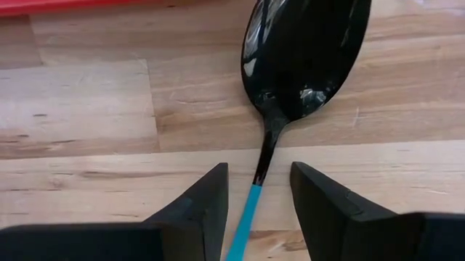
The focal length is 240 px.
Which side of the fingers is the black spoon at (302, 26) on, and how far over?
1.2cm right
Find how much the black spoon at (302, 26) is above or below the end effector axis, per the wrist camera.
6.1cm up
